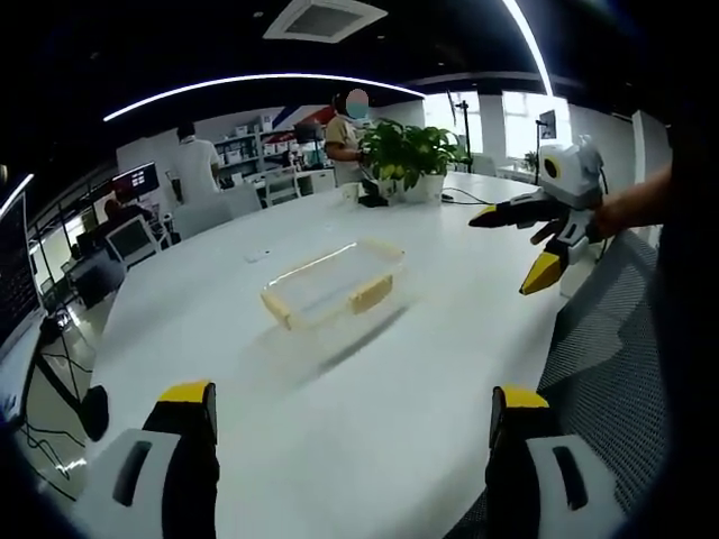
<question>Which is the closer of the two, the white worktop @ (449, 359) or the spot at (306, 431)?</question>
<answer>The spot at (306, 431)</answer>
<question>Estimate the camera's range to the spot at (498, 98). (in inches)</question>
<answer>~137.8 in</answer>
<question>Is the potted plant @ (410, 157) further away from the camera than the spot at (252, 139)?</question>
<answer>Nope</answer>
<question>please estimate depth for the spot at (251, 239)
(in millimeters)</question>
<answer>~666 mm</answer>
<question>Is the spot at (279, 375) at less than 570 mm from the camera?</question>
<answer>Yep</answer>
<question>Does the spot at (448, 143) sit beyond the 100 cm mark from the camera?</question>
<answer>Nope</answer>
